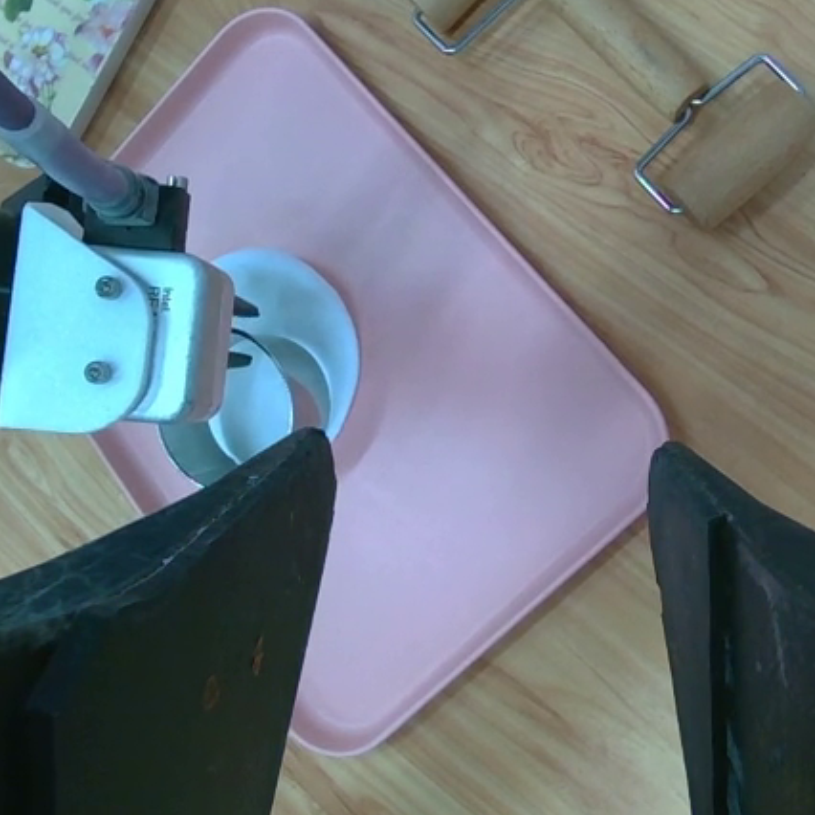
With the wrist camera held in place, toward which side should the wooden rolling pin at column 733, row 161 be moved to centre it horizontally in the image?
Left
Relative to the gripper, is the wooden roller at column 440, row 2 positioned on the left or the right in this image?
Left
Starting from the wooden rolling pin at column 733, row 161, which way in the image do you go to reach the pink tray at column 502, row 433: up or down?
Down
